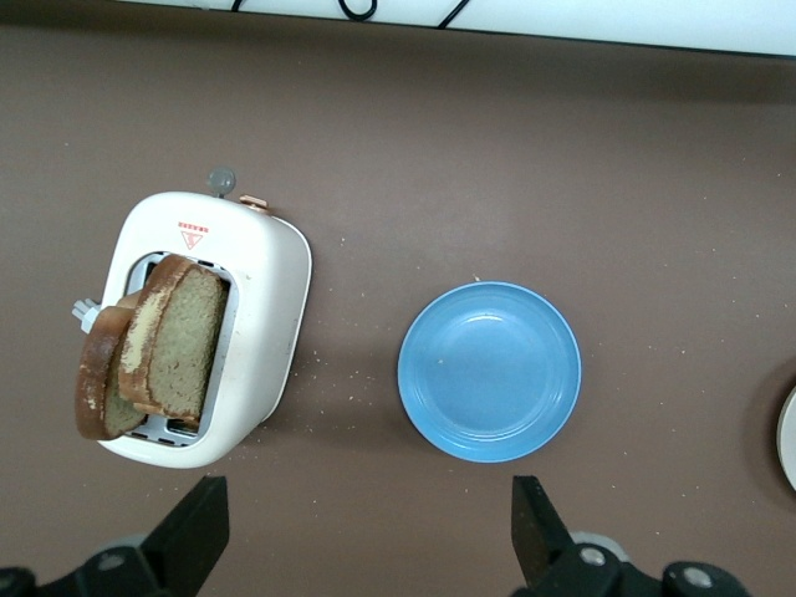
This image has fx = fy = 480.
Prompt: Using the bread slice at (172, 335) as the anchor, say whether the blue plate at (490, 357) is right or left of it in the image.
Response: right

Prompt: Should the robot move its gripper left or right to get away from the white toaster at (258, 254)?
Response: right

Prompt: To reach where the bread slice at (172, 335) sits, must the blue plate at (490, 357) move closer to the camera or farther from the camera?
Response: closer

Prompt: Moving the gripper 10 centimeters ahead, are its fingertips left short of the white toaster at (258, 254)?
Response: yes

Prompt: Which vertical direction in image space increases the gripper's clearance from the white toaster at (258, 254)?
Response: down

Prompt: Looking at the photo, should the gripper move up or down to increase its distance from the bread slice at (172, 335)?
Response: down

Prompt: In the frame, which way do you look from the blue plate at (490, 357) to find the white toaster at (258, 254): down or up?
Response: up

